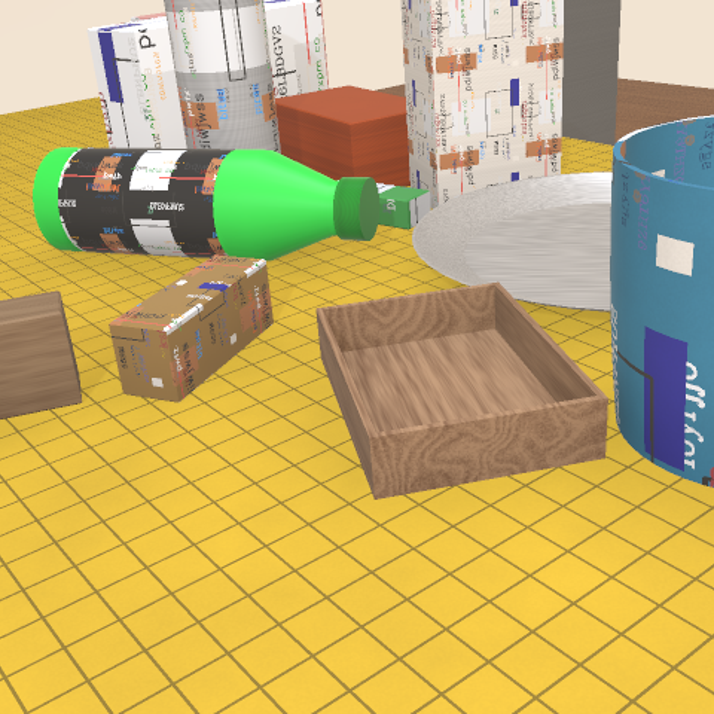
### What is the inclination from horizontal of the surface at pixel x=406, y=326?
90 deg.

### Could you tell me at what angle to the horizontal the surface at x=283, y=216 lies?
86 deg.

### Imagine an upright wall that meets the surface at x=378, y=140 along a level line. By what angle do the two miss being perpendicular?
90 deg.

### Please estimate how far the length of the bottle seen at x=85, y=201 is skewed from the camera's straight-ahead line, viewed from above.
69 deg.

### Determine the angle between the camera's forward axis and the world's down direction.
64 deg.

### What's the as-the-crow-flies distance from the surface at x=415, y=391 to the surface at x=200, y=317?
8.4 centimeters.

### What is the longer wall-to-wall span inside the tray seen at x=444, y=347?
9.6 centimeters.

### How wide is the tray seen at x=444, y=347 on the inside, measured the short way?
6.8 centimeters.

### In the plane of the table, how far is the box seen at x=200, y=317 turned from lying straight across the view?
66 deg.

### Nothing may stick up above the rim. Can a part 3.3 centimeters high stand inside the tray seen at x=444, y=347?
No.

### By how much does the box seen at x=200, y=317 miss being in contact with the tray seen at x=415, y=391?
3.4 centimeters.

